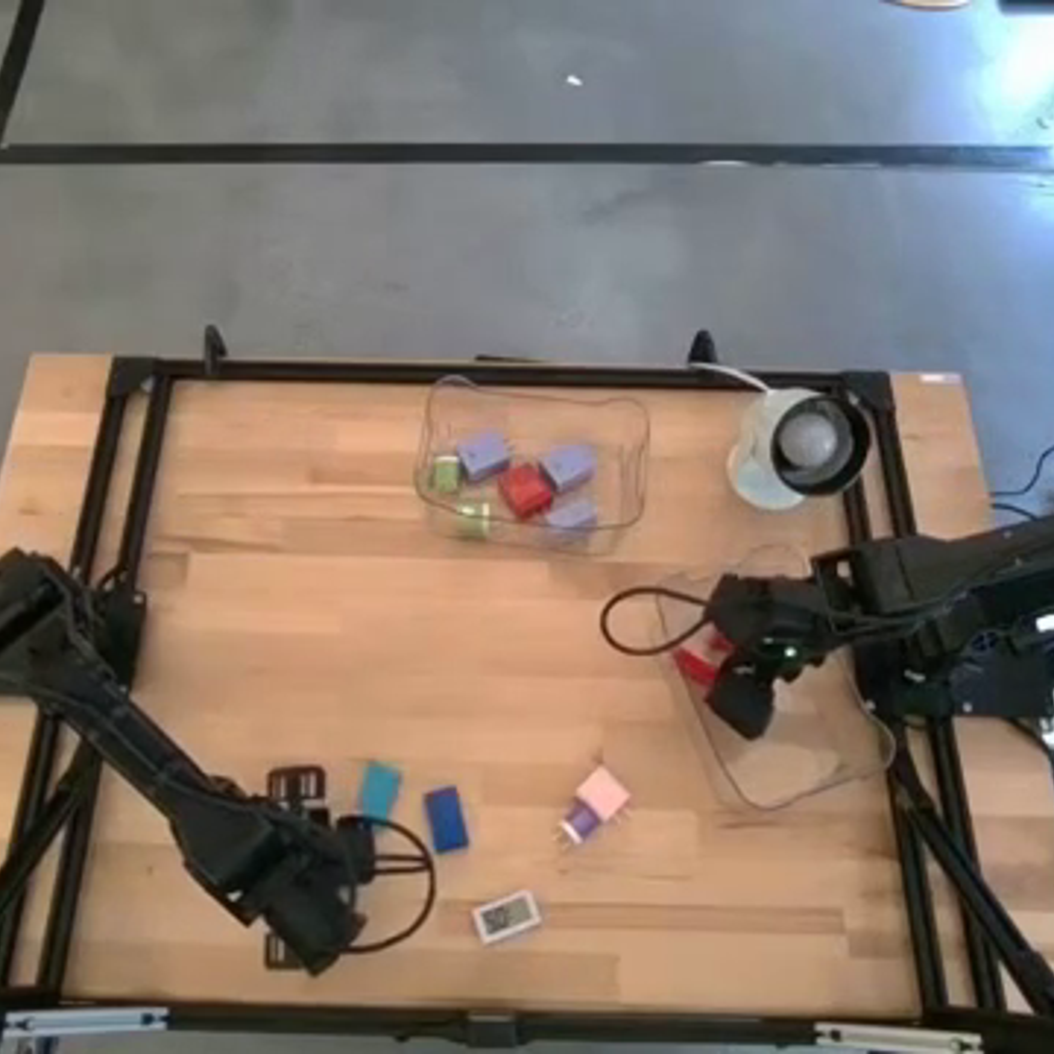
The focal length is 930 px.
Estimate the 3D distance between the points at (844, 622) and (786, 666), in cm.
11.4
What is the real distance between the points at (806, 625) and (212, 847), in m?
0.517
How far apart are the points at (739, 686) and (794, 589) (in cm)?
13.0
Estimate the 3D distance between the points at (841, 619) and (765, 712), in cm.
13.4
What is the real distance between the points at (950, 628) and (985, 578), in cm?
16.9
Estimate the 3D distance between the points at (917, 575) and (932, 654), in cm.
18.9
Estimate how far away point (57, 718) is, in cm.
64.3
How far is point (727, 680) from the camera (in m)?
0.876
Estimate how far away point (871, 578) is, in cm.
77.2
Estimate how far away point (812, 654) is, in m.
0.857
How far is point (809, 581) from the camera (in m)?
0.814
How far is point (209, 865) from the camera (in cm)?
71.0
